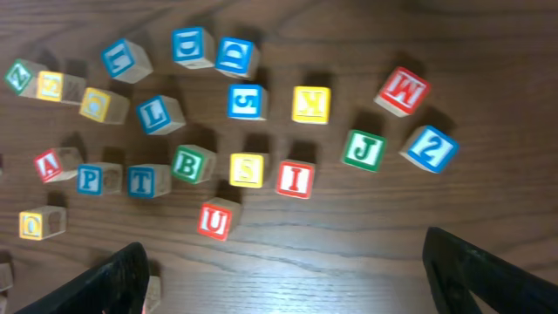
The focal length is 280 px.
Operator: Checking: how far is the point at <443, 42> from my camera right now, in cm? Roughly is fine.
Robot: 25
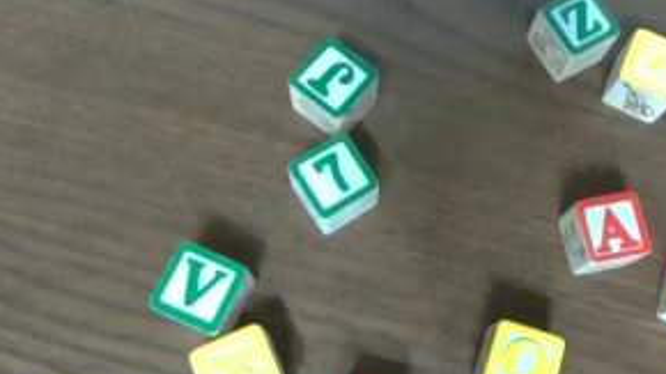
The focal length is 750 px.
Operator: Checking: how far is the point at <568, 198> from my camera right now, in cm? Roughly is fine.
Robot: 35
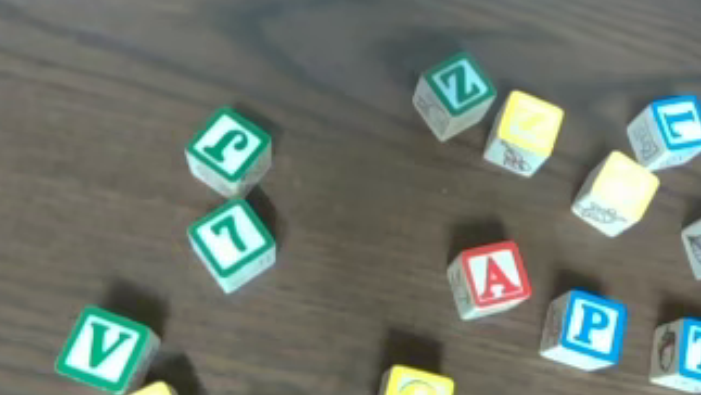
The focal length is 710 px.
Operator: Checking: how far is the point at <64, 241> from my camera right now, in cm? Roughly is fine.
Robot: 35
